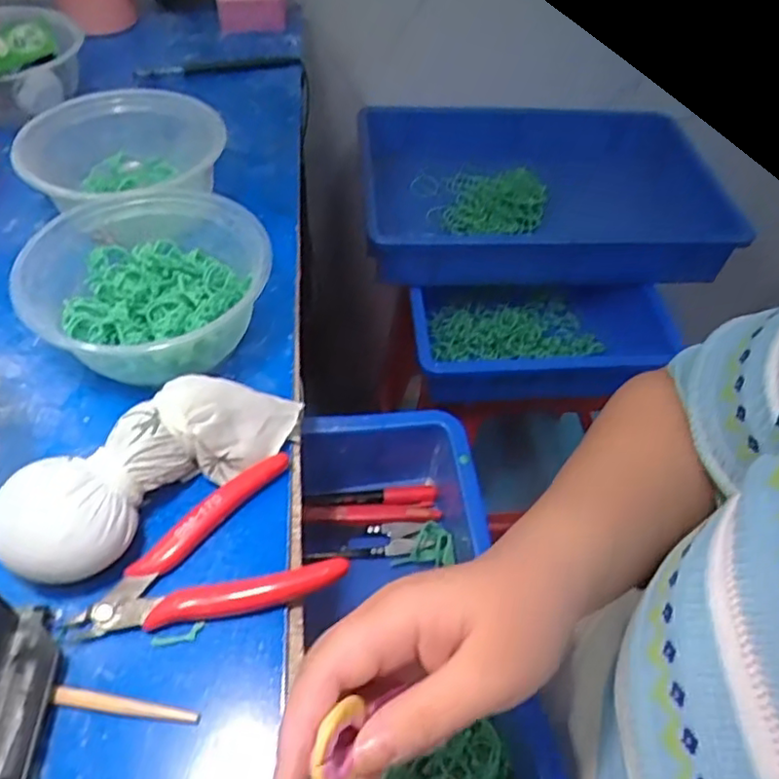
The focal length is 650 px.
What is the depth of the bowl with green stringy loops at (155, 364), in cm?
39.0
